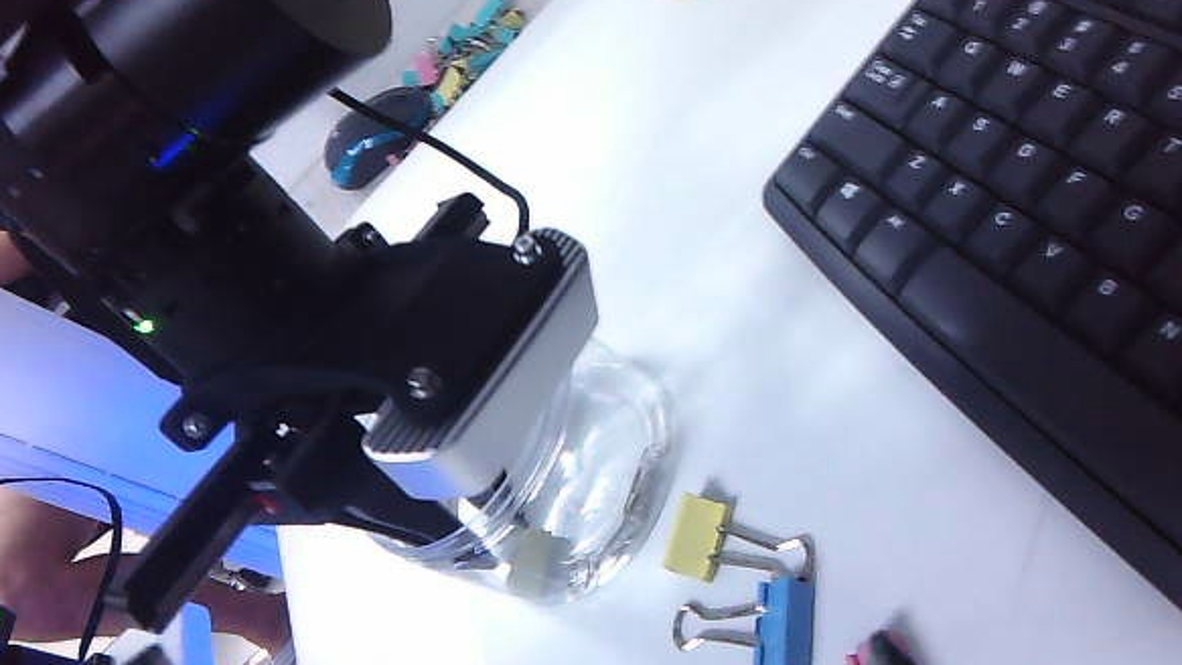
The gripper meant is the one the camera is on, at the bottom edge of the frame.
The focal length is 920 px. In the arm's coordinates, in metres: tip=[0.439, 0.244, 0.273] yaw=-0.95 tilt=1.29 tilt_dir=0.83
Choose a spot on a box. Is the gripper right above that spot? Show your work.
Box: pixel (631, 420)
Where the gripper would land: below the image
Gap right in the image ≈ -0.110 m
Gap up in the image ≈ 0.152 m
Image right, in the arm's axes = (cos(yaw), sin(yaw)) = (cos(-0.95), sin(-0.95)) = (0.582, -0.813)
Image up, in the arm's axes = (-sin(yaw), cos(yaw)) = (0.813, 0.582)
Move = gap right · image right + gap up · image up = -0.110 · (0.582, -0.813) + 0.152 · (0.813, 0.582) = (0.060, 0.178) m
Goal = tip + move = (0.439, 0.244) + (0.060, 0.178) = (0.499, 0.422) m
Length of the move = √(0.060² + 0.178²) = 0.188 m
Lined up (within 0.02 m)? 0.188 ≥ 0.02, so no
